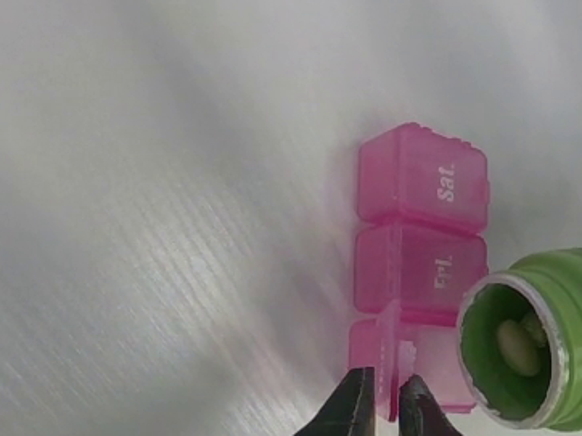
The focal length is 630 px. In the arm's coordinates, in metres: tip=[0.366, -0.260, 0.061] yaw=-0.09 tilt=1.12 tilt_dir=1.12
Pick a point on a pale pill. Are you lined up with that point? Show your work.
Pale pill: at (516, 345)
Where the gripper would land if it went straight down: (298, 390)
Error right in the picture ~ 0.040 m
Error up in the picture ~ 0.012 m
Picture right, in the arm's axes = (cos(yaw), sin(yaw)) = (cos(-0.09), sin(-0.09)) = (0.996, -0.090)
Picture up, in the arm's axes = (-sin(yaw), cos(yaw)) = (0.090, 0.996)
Move = error right * picture right + error up * picture up = 0.040 * (0.996, -0.090) + 0.012 * (0.090, 0.996) = (0.041, 0.008) m
Goal = tip + move = (0.366, -0.260) + (0.041, 0.008) = (0.407, -0.252) m
Distance to move = sqrt(0.041**2 + 0.008**2) = 0.042 m
Lined up (within 0.02 m)? 0.042 >= 0.02, so no
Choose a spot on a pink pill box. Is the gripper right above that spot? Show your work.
Pink pill box: at (423, 180)
Where the gripper would land if it went straight down: (298, 390)
Error right in the picture ~ 0.027 m
Error up in the picture ~ 0.061 m
Picture right, in the arm's axes = (cos(yaw), sin(yaw)) = (cos(-0.09), sin(-0.09)) = (0.996, -0.090)
Picture up, in the arm's axes = (-sin(yaw), cos(yaw)) = (0.090, 0.996)
Move = error right * picture right + error up * picture up = 0.027 * (0.996, -0.090) + 0.061 * (0.090, 0.996) = (0.032, 0.058) m
Goal = tip + move = (0.366, -0.260) + (0.032, 0.058) = (0.398, -0.202) m
Distance to move = sqrt(0.032**2 + 0.058**2) = 0.066 m
Lined up (within 0.02 m)? 0.066 >= 0.02, so no
